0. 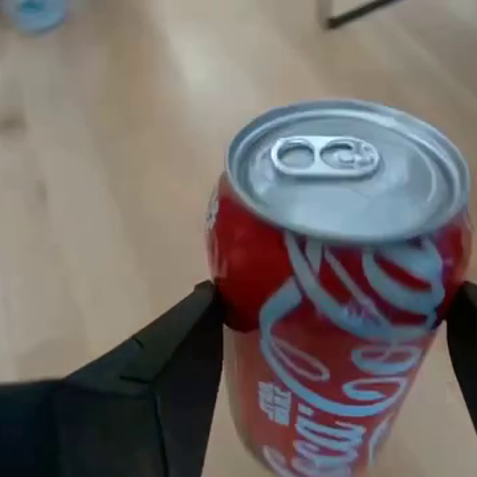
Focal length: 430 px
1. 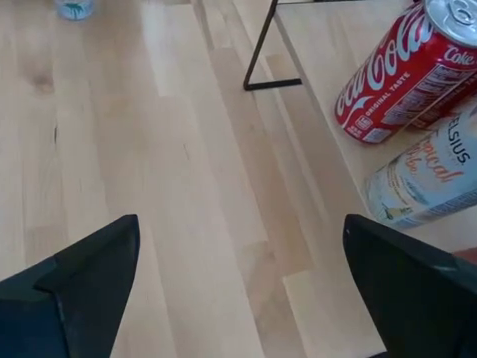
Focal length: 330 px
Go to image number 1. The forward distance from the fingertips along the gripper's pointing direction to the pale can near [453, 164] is ten centimetres.
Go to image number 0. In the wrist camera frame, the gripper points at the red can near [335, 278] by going up.
